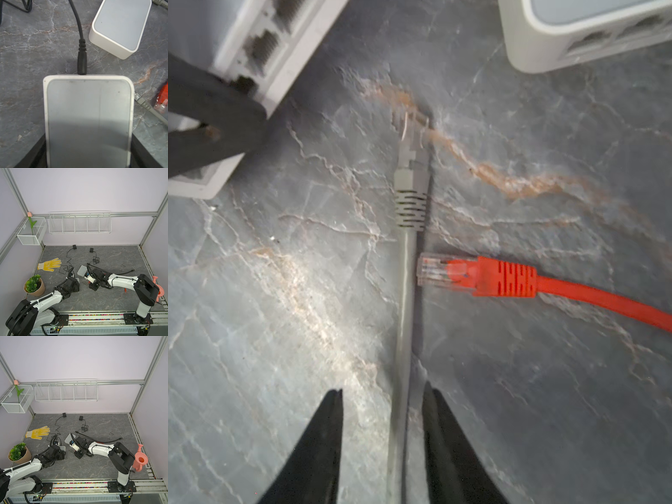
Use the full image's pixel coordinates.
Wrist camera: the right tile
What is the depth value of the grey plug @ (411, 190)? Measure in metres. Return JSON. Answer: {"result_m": 0.12}
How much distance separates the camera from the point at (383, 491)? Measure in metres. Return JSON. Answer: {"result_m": 0.12}
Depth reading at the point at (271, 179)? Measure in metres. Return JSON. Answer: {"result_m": 0.12}
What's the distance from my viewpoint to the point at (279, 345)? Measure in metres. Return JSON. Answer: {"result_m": 0.13}
